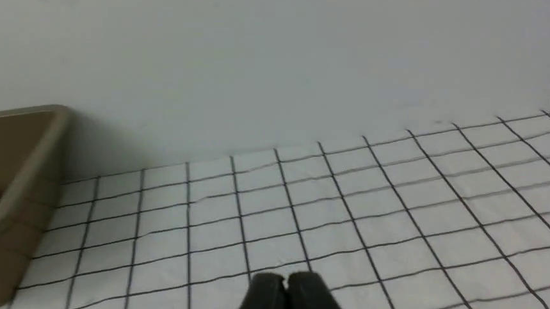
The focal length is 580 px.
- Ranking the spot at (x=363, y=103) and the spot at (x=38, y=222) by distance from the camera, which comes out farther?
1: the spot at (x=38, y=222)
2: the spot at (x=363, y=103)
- 2
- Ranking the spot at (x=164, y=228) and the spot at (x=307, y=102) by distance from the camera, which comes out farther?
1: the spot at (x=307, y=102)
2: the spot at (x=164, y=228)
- 1
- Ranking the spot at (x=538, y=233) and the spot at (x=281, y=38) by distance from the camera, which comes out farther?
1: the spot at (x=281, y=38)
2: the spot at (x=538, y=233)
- 1
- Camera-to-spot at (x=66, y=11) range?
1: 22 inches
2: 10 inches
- 1
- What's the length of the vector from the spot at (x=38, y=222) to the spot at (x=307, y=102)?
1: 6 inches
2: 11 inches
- 2
